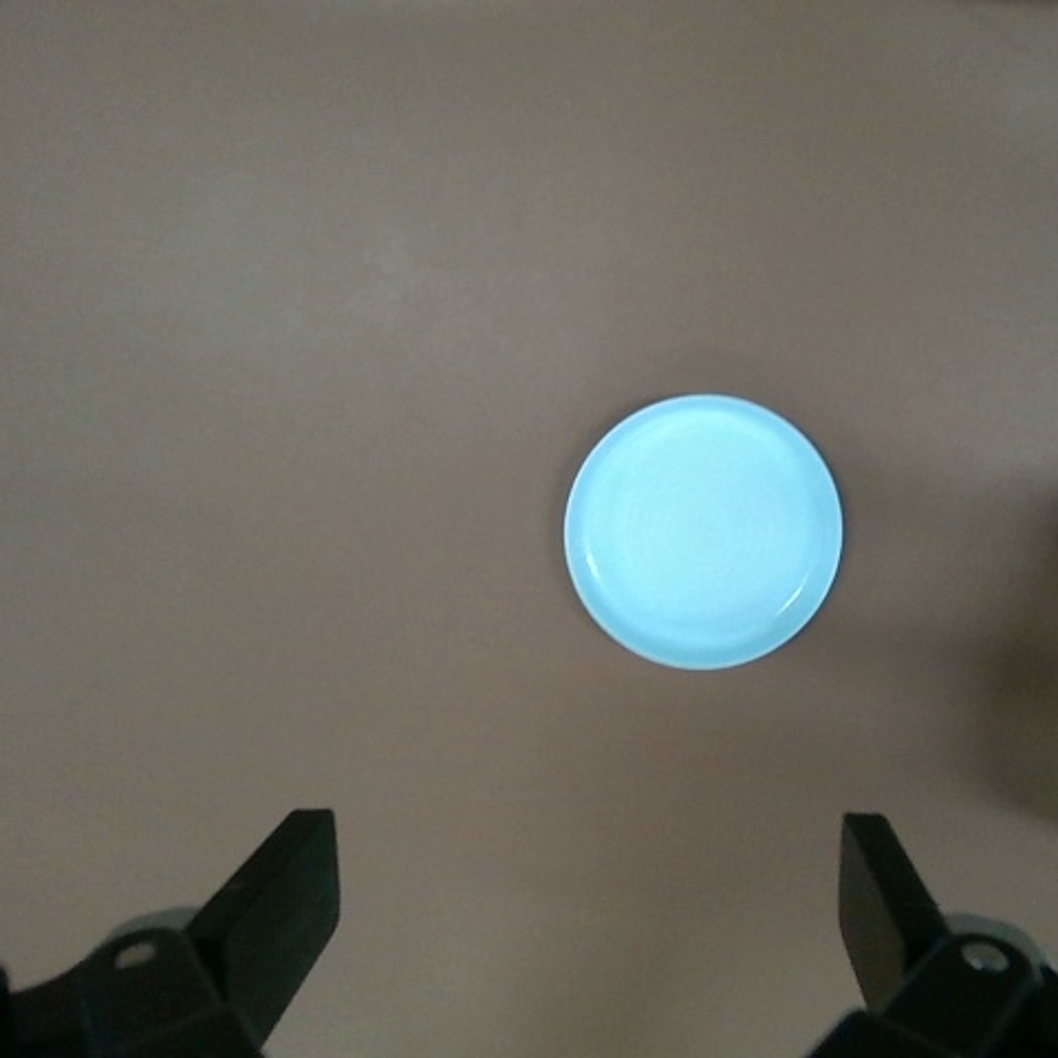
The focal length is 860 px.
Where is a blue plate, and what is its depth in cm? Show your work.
Position in the image: (706, 505)
Endpoints: (605, 629), (800, 435)
Apparent size = √((800 − 605)² + (629 − 435)²) = 275 px
True size ≈ 18.7 cm
Depth = focal length × true size / apparent size = 860 × 18.7 / 275 = 58.5 cm
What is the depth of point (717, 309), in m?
0.57
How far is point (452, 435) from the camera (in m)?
0.59
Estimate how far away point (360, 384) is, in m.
0.58
